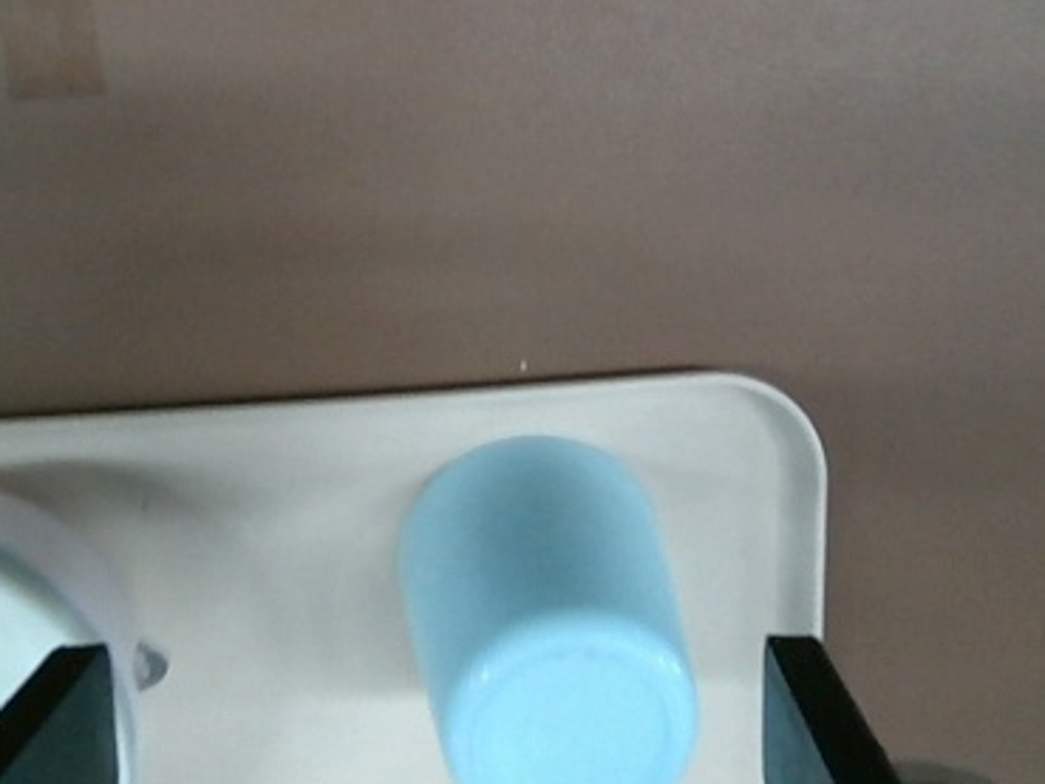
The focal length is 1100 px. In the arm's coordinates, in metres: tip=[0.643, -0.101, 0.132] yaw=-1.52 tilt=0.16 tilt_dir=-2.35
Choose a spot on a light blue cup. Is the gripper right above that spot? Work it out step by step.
Light blue cup: pixel (539, 590)
Where the gripper would land: (420, 371)
Error right in the picture ≈ 0.024 m
Error up in the picture ≈ -0.029 m
Picture right, in the arm's axes = (cos(yaw), sin(yaw)) = (cos(-1.52), sin(-1.52)) = (0.051, -0.999)
Picture up, in the arm's axes = (-sin(yaw), cos(yaw)) = (0.999, 0.051)
Move = error right * picture right + error up * picture up = 0.024 * (0.051, -0.999) + (-0.029) * (0.999, 0.051) = (-0.028, -0.025) m
New position = tip + move = (0.643, -0.101) + (-0.028, -0.025) = (0.615, -0.126) m
Distance to move = sqrt((-0.028)^2 + (-0.025)^2) = 0.038 m
Lined up (within 0.02 m)? 0.038 >= 0.02, so no
